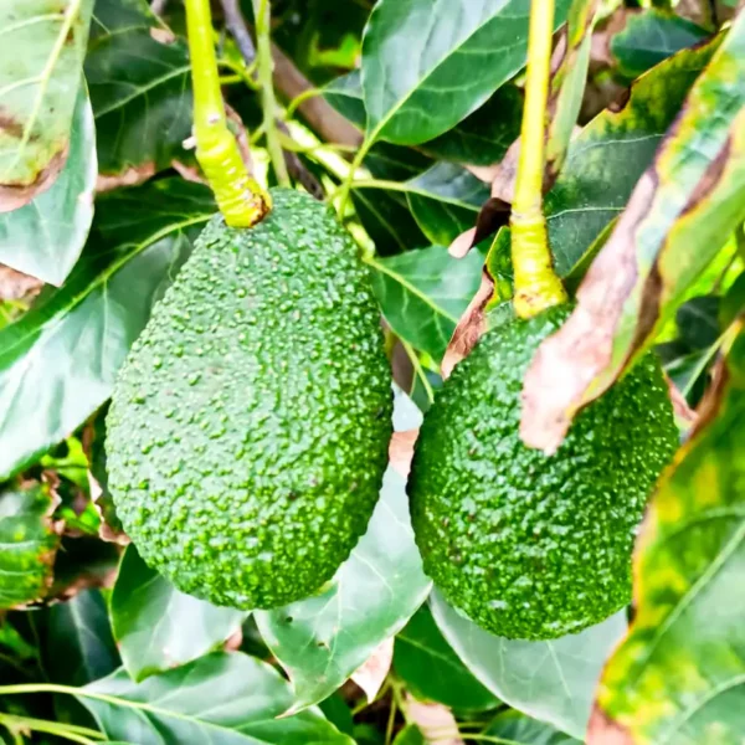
Query: Estimate the camera's range to the avocado located at x=255, y=412. Give it in cm.
Result: 32 cm
Query: the leaf located at x=354, y=597 vs the smaller avocado located at x=530, y=497, which is further away
Result: The leaf
Query: Range to the curled dry leaf located at x=469, y=325? Give it in cm.
Result: 36 cm
Query: Need the camera-distance difference: the spot at x=383, y=210 minus the spot at x=545, y=463. Give it in cm.
Result: 19 cm
Query: How far is the spot at x=278, y=433 from me, looking through this camera? Give it in cm.
Result: 32 cm
Query: Guess how far the spot at x=190, y=358 is from the lens. Give it in cm.
Result: 33 cm
